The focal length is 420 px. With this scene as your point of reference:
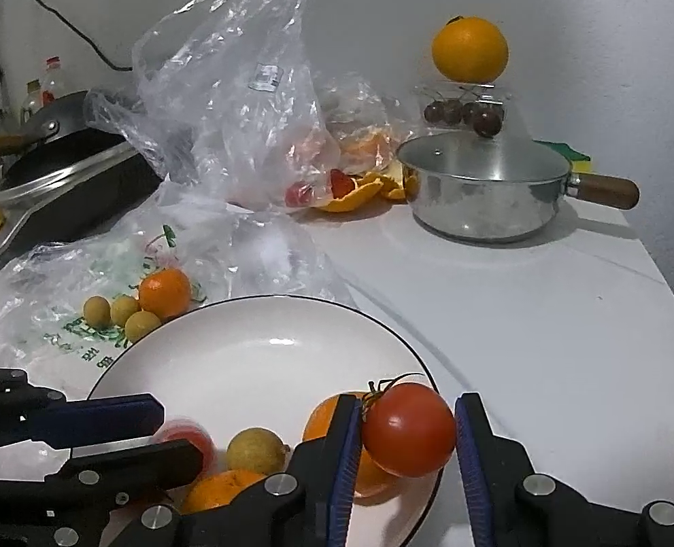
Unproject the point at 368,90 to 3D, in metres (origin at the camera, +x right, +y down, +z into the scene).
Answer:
(0.033, -0.227, 0.483)

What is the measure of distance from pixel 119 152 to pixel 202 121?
0.549 ft

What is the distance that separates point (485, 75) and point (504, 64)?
0.030 metres

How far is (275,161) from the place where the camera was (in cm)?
40.2

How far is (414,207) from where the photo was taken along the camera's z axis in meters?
0.383

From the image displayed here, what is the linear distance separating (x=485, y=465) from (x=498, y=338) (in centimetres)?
18.0

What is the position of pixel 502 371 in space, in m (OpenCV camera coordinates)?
(0.094, 0.056, 0.223)

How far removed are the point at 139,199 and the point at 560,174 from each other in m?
0.542

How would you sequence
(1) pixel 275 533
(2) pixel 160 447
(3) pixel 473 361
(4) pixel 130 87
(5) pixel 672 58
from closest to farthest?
(1) pixel 275 533, (2) pixel 160 447, (3) pixel 473 361, (5) pixel 672 58, (4) pixel 130 87

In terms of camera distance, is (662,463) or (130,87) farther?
(130,87)

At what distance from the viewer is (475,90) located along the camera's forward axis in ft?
1.520

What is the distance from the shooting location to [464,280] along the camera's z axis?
30.7cm

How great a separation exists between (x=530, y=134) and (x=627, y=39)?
230 millimetres

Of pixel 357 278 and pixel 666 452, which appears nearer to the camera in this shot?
pixel 666 452

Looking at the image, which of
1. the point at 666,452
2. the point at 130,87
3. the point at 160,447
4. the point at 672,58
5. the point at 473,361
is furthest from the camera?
the point at 130,87

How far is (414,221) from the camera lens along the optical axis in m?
0.405

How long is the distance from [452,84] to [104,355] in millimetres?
475

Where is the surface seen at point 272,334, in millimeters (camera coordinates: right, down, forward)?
(-38, 35, 242)

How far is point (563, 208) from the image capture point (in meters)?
0.408

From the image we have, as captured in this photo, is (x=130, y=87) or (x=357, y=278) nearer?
(x=357, y=278)

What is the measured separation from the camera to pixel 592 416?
0.600ft

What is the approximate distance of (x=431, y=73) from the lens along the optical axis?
22.65 inches

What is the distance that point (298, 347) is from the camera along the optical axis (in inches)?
9.33
